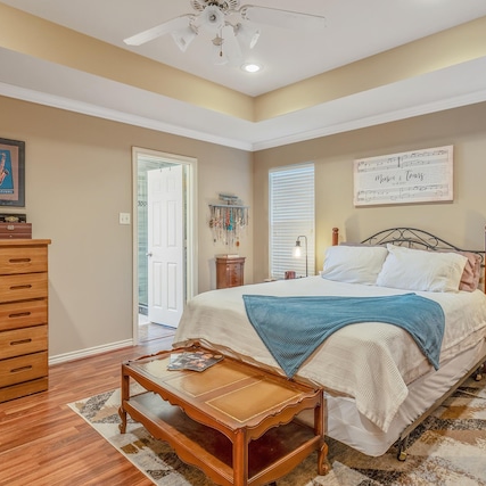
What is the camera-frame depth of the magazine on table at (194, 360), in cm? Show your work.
Opposite edges: (170, 358), (221, 360)
Actual size parallel to the image plane ≈ 32.2 cm
Size in pixels = √((221 - 170)² + (360 - 358)²) = 51 px
Focal length ≈ 380 px
Distance from the camera = focal length × actual size / size in pixels = 380 × 32.2 / 51 = 239.9 cm
